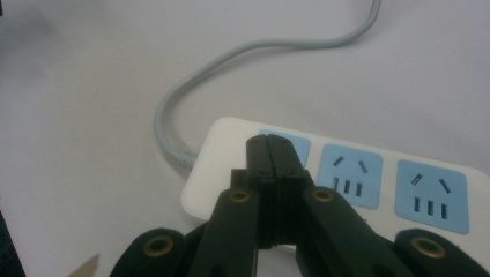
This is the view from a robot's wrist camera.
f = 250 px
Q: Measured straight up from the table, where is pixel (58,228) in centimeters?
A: 0.0
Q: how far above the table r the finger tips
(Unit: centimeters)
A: 7.1
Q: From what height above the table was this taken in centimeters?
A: 17.3
